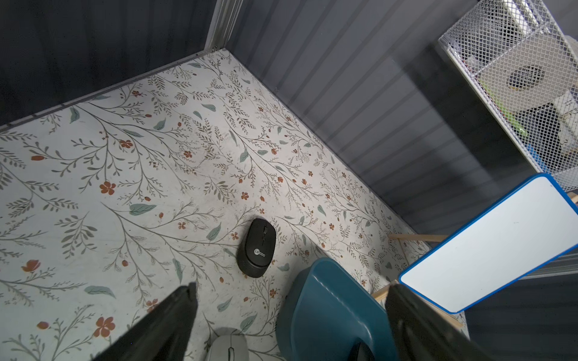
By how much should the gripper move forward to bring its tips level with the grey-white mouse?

3.2 in.

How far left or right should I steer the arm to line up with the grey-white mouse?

3.1 in to the left.

